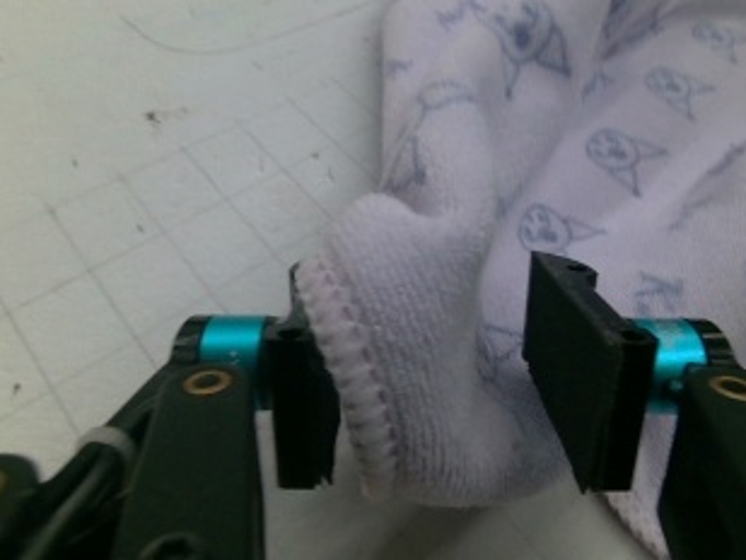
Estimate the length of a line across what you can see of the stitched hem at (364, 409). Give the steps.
True size: about 3.9 cm
Edge pixels: (314, 257), (392, 493)
Size in the image = sqrt((392 - 314)^2 + (493 - 257)^2) = 249 px
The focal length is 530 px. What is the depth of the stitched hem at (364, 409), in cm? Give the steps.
Depth = focal length * true size / size in the image = 530 * 3.9 / 249 = 8.3 cm
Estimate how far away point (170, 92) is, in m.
0.170
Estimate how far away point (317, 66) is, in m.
0.188
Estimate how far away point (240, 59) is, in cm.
18.4
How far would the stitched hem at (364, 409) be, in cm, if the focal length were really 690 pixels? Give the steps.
Depth = focal length * true size / size in the image = 690 * 3.9 / 249 = 10.8 cm
